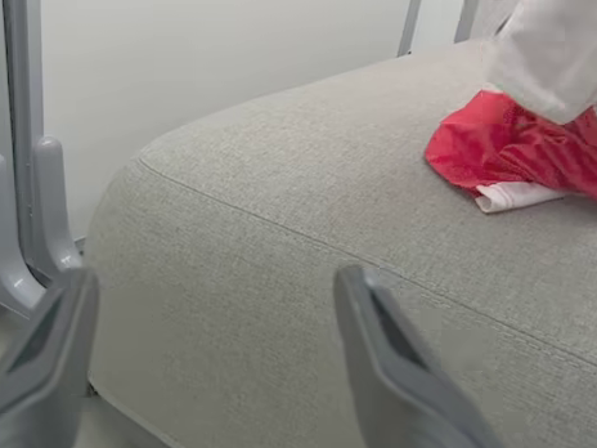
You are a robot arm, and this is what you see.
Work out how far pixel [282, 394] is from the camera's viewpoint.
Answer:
It's about 418mm away.
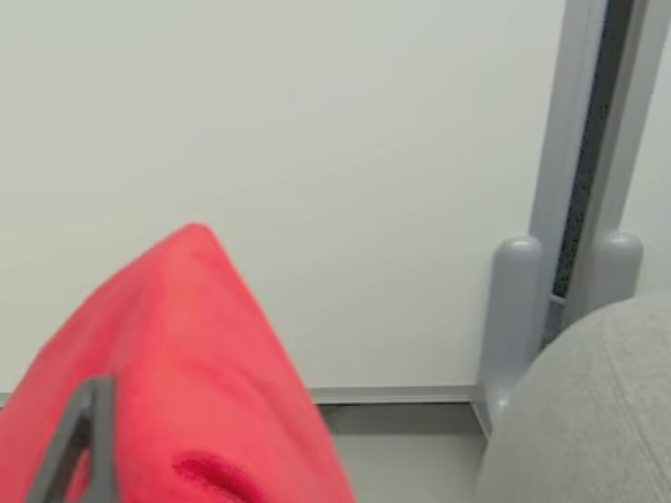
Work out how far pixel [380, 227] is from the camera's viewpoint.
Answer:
It's about 742mm away.
